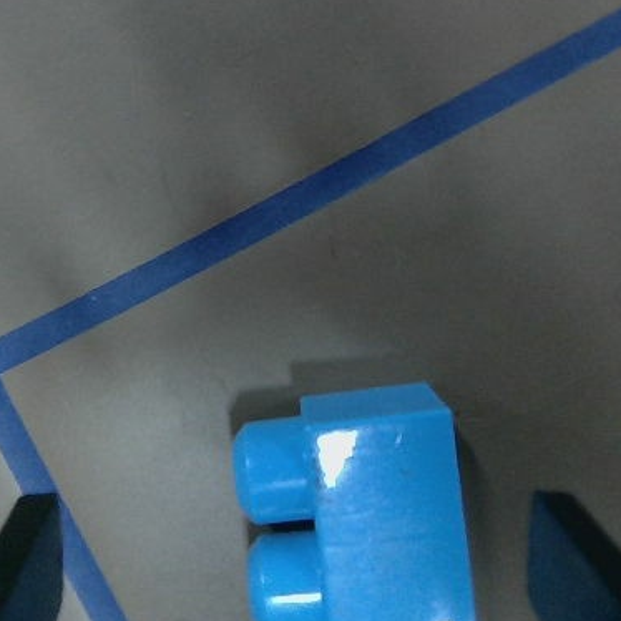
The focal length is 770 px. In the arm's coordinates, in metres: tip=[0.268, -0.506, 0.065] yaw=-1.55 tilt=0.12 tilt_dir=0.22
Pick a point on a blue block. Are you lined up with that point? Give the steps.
Blue block: at (362, 465)
Where the gripper would land: (294, 460)
Offset right in the image: about 0.017 m
Offset up in the image: about 0.001 m
Image right, in the arm's axes = (cos(yaw), sin(yaw)) = (cos(-1.55), sin(-1.55)) = (0.021, -1.000)
Image up, in the arm's axes = (-sin(yaw), cos(yaw)) = (1.000, 0.021)
Move = offset right * image right + offset up * image up = 0.017 * (0.021, -1.000) + 0.001 * (1.000, 0.021) = (0.001, -0.017) m
Goal = tip + move = (0.268, -0.506) + (0.001, -0.017) = (0.269, -0.523) m
Distance to move = sqrt(0.001^2 + (-0.017)^2) = 0.017 m
Lined up (within 0.02 m)? 0.017 < 0.02, so yes
